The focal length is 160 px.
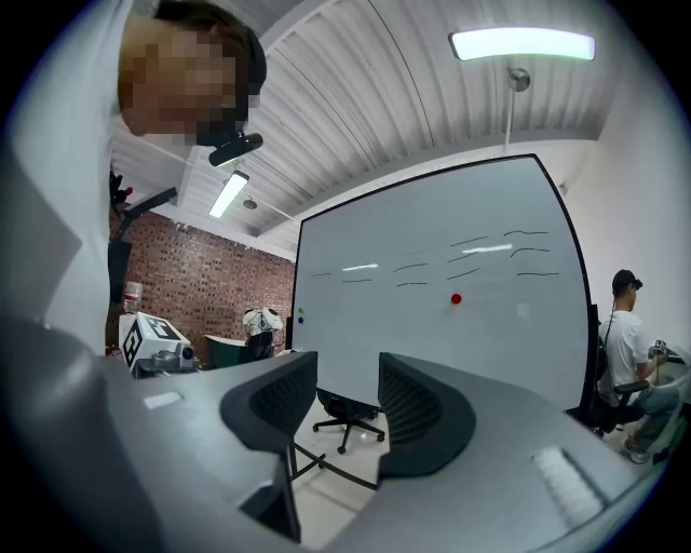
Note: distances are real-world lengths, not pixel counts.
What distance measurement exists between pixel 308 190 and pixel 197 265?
2511mm

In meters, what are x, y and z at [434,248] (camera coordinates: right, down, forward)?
(0.295, -0.088, 0.509)

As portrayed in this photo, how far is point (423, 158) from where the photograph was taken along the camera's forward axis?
59.92 inches

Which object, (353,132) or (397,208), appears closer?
(397,208)

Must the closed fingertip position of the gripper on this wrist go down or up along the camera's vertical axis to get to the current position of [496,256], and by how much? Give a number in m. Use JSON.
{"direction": "up", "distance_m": 0.109}

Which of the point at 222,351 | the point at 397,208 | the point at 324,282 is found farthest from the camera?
the point at 222,351

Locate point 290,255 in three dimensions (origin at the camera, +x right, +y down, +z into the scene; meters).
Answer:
(-1.497, -0.518, 4.176)

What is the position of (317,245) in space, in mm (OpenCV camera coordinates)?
(-154, -153, 836)

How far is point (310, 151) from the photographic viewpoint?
1.65 m

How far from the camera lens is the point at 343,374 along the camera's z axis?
585 millimetres

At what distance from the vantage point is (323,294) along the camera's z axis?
73.6 cm

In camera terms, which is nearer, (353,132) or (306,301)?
(306,301)

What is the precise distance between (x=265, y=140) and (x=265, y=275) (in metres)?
2.80

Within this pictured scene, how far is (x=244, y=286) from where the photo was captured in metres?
3.13

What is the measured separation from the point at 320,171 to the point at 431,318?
222.6 centimetres

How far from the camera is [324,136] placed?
1453 mm

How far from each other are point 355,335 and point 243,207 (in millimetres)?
3199

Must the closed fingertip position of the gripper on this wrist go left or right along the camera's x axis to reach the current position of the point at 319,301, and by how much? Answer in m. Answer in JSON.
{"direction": "left", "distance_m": 0.124}

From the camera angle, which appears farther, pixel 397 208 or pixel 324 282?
pixel 324 282

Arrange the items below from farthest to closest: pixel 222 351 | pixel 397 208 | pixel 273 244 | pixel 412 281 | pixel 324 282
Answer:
pixel 273 244 → pixel 222 351 → pixel 324 282 → pixel 397 208 → pixel 412 281

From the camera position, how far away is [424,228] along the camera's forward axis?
0.54m

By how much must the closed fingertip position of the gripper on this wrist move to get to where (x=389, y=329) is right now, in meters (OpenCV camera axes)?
(0.151, 0.136, 0.427)

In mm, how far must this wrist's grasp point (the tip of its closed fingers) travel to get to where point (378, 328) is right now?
485

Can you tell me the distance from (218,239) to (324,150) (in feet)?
9.04

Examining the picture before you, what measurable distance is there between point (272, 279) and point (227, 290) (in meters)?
1.07

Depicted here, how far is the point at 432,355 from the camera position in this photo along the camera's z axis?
0.44m

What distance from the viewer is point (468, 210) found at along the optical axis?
0.47 metres
